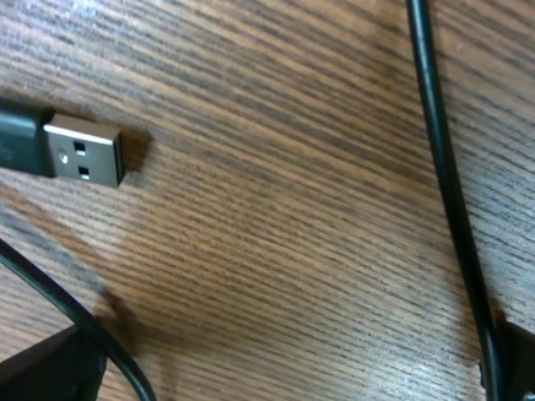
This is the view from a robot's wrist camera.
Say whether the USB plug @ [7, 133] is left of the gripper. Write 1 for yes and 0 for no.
1

